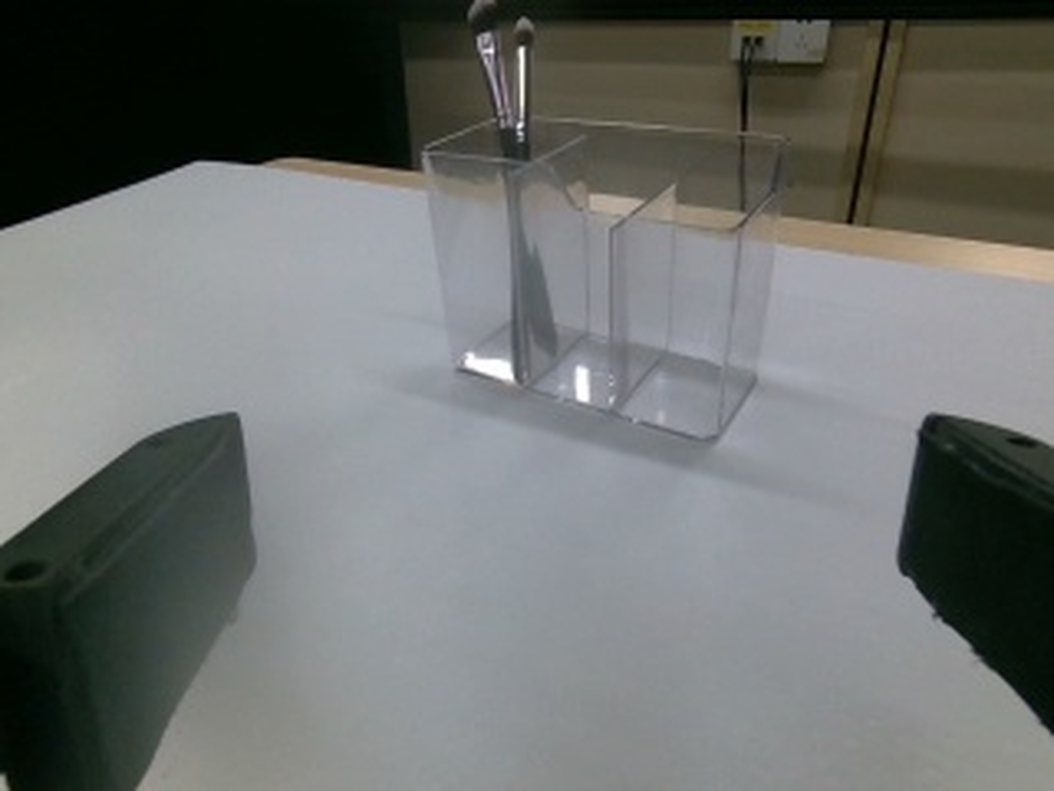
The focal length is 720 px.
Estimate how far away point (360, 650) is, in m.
0.206
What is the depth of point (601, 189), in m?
0.303
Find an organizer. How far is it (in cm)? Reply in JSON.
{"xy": [604, 238], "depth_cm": 25.0}
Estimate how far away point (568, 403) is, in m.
0.301
